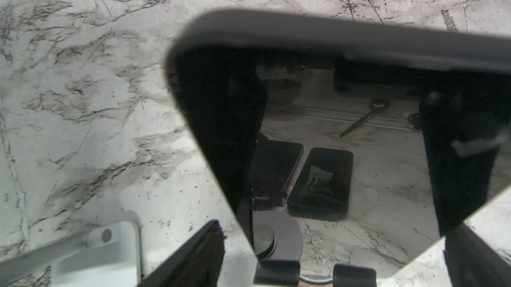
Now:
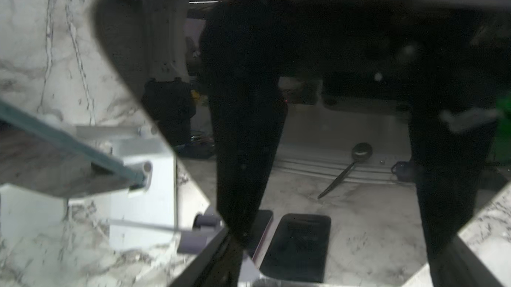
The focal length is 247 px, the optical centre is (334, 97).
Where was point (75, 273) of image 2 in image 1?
out of view
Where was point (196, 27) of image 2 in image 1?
moved
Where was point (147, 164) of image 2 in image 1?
out of view
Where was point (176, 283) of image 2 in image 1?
on the gripper
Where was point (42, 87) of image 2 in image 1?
out of view
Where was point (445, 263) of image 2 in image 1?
on the gripper
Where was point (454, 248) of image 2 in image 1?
on the gripper
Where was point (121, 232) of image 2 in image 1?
out of view
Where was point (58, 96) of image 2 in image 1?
out of view
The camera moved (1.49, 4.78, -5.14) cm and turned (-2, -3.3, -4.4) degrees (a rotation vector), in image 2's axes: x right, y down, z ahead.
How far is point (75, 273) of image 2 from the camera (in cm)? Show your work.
Same point in image 1: out of view, so can't triangulate
Depth ~ 25.0 cm
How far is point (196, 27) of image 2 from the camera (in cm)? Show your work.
Same point in image 1: it moved, so can't triangulate
Depth ~ 5.2 cm
